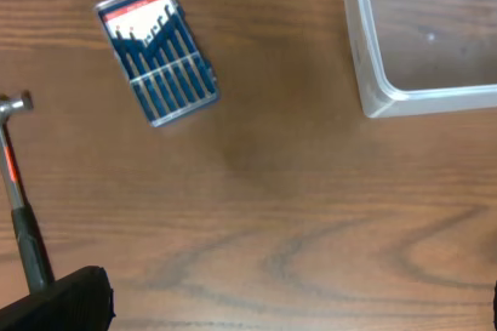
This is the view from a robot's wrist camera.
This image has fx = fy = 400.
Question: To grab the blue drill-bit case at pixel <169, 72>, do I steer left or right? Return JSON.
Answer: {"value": "left"}

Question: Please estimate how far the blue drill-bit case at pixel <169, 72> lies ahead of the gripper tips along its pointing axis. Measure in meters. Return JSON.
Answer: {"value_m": 0.290}

